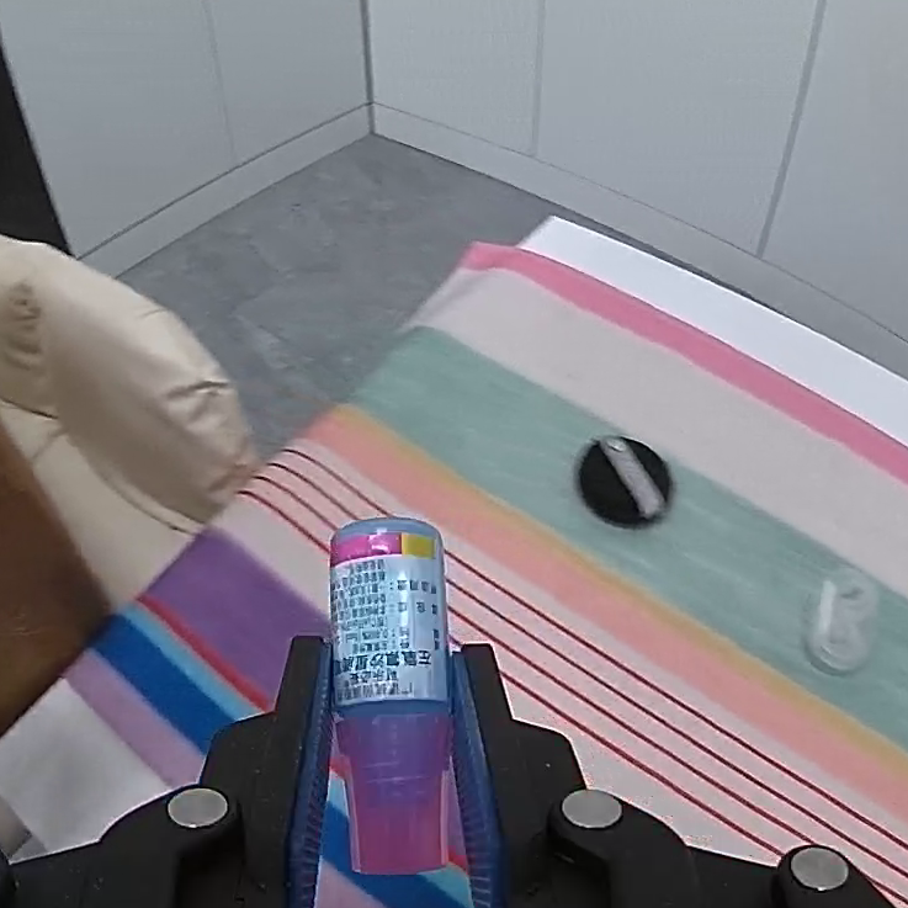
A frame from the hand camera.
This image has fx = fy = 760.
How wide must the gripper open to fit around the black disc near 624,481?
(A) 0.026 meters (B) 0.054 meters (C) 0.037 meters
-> B
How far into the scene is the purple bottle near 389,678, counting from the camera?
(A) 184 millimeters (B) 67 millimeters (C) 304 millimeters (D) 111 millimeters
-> D
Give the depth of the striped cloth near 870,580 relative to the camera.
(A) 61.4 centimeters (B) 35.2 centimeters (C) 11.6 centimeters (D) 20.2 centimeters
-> B
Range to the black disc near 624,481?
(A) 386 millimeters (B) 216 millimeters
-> A
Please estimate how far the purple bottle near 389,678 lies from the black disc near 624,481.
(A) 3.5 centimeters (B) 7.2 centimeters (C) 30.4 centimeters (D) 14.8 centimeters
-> C
